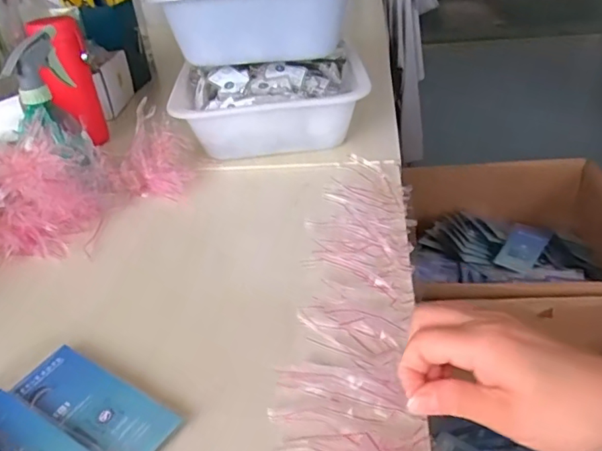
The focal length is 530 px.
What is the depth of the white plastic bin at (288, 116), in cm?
70.4
